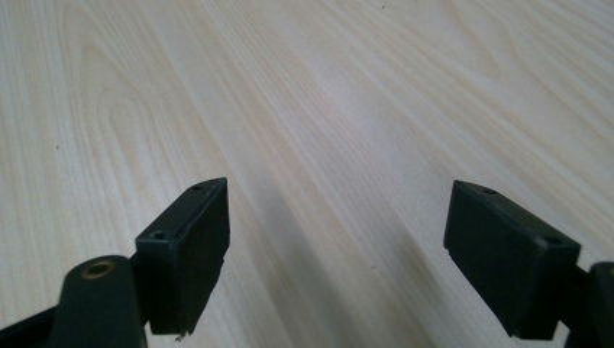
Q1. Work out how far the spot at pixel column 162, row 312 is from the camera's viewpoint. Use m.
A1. Around 0.066 m.

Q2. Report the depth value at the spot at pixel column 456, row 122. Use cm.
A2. Around 14.3 cm.

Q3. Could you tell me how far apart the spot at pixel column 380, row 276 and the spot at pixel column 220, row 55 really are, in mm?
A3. Around 137 mm.

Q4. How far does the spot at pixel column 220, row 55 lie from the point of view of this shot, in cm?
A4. Around 17.0 cm.

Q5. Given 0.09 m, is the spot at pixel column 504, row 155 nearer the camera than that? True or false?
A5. False.

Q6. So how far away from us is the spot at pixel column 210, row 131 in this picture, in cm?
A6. Around 15.0 cm.

